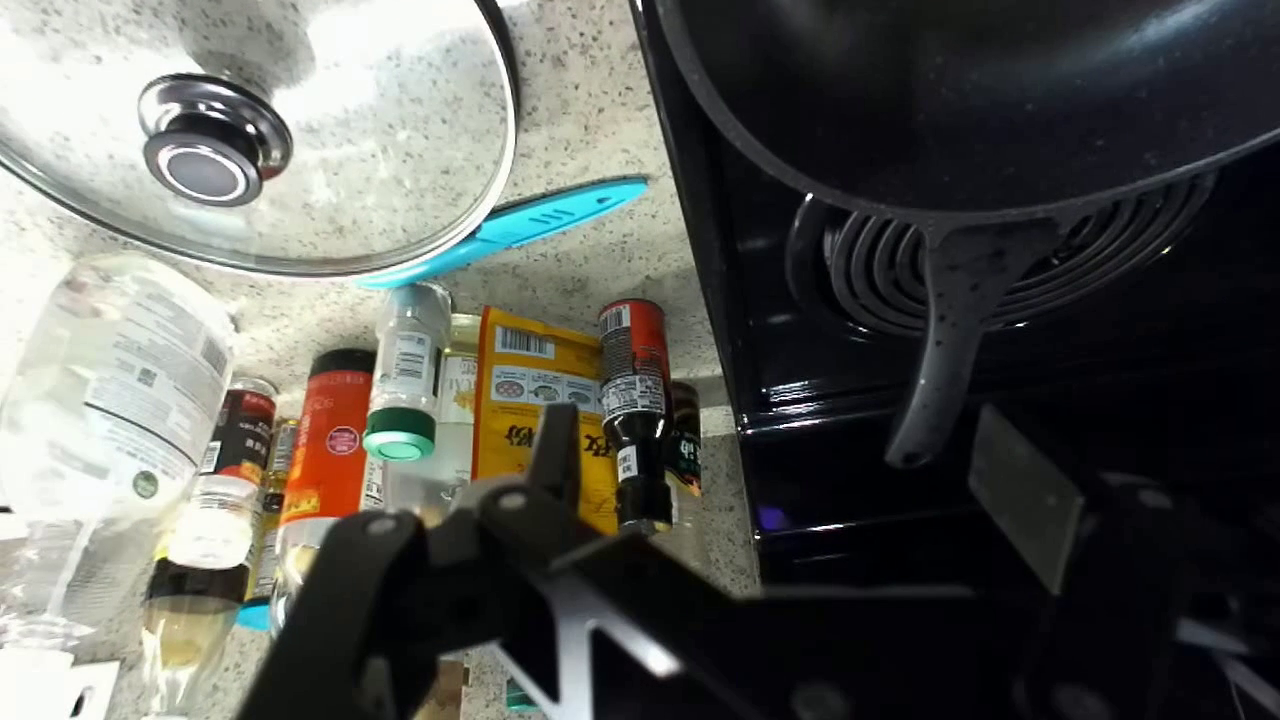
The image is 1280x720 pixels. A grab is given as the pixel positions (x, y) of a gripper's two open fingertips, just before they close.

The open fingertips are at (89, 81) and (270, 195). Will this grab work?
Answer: No

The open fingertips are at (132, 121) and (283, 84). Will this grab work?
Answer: Yes

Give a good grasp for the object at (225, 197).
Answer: [[112, 73], [317, 158]]

